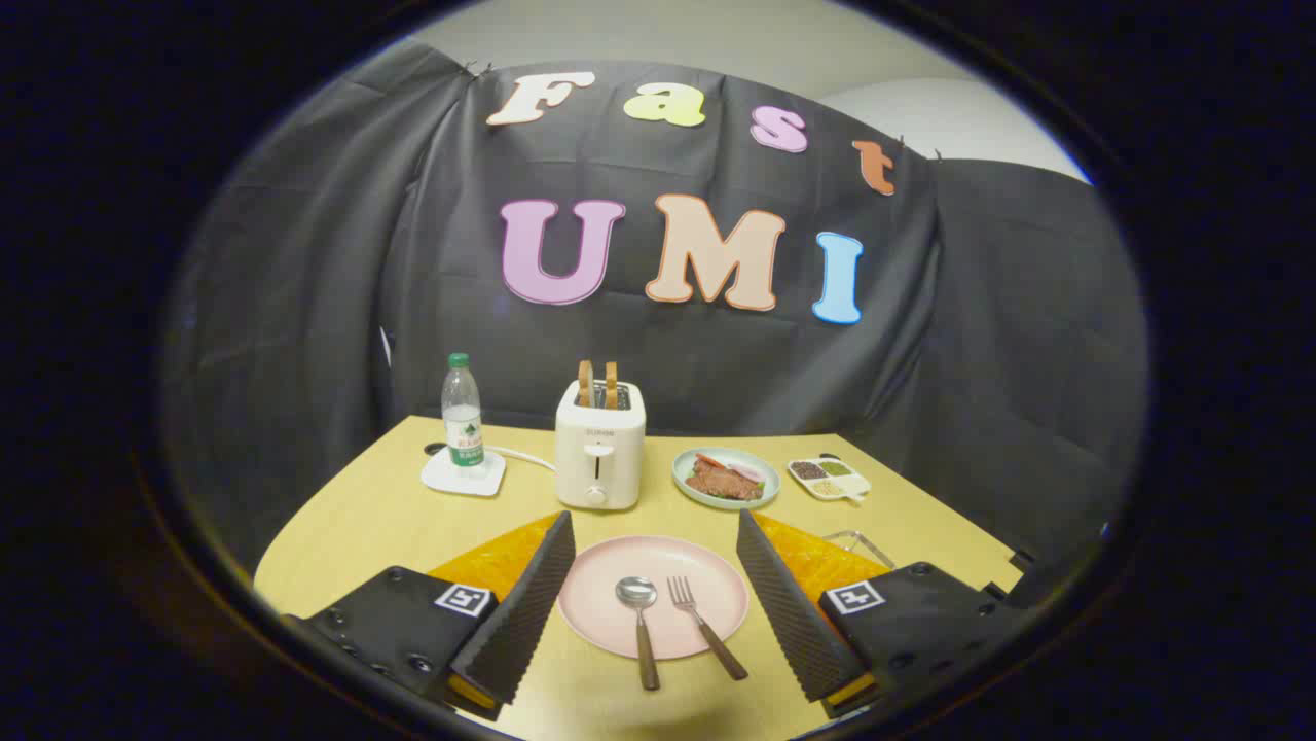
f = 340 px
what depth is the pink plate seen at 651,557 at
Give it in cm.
Approx. 35.9 cm.

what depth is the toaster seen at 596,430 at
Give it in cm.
Approx. 41.3 cm.

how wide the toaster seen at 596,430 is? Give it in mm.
Approx. 115 mm.

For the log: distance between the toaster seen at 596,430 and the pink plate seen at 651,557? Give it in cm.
Approx. 19.4 cm.

